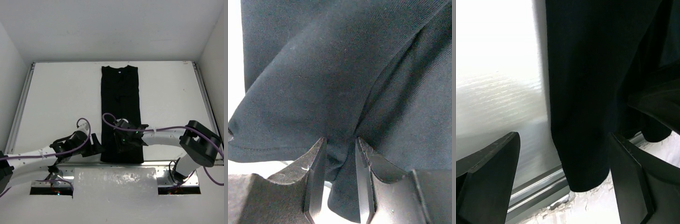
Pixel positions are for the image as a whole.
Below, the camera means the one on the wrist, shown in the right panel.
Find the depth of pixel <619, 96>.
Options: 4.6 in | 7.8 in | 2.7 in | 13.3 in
7.8 in

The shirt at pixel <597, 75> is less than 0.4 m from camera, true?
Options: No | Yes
Yes

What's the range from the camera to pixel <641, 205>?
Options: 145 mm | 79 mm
79 mm

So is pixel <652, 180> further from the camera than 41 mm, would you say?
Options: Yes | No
Yes

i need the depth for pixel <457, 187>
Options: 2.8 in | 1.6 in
2.8 in

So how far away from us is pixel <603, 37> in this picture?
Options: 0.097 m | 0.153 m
0.153 m

